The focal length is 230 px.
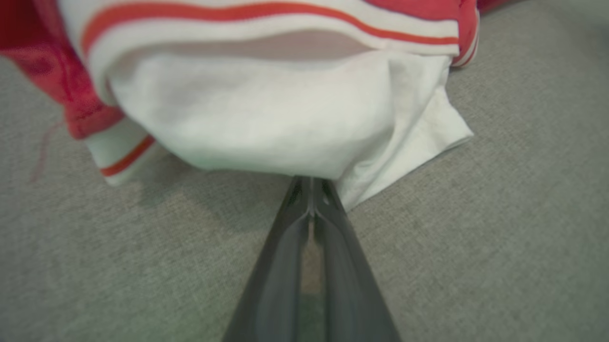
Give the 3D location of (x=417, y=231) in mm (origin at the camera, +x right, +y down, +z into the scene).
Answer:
(45, 27, 93)

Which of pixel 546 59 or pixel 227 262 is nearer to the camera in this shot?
pixel 227 262

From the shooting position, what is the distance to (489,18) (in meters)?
0.179

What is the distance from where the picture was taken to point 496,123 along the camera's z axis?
0.405 feet

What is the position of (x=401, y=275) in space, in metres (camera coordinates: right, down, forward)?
(0.036, 0.041, 0.085)

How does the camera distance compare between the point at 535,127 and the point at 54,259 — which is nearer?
the point at 54,259

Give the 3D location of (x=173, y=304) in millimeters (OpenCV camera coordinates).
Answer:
(-43, 46, 74)

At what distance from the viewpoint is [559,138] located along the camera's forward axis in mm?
124

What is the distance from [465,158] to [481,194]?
18mm

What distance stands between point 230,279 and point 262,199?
3.0 cm

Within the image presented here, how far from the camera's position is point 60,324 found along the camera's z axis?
0.068 meters

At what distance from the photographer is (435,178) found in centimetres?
10.4

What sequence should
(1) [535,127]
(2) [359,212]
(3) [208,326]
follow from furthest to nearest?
(1) [535,127] → (2) [359,212] → (3) [208,326]

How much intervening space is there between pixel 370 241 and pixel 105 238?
0.098 m

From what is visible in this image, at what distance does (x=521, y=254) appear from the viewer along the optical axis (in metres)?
0.093

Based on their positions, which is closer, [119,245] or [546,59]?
[119,245]

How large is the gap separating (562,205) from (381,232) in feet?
0.314

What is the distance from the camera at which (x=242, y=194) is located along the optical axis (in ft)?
0.305

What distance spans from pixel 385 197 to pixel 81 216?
0.391 ft

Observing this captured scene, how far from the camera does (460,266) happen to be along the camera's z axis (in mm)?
88

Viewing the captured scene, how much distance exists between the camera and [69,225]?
0.083 metres

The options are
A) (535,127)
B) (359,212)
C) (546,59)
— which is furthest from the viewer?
(546,59)

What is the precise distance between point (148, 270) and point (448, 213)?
117mm
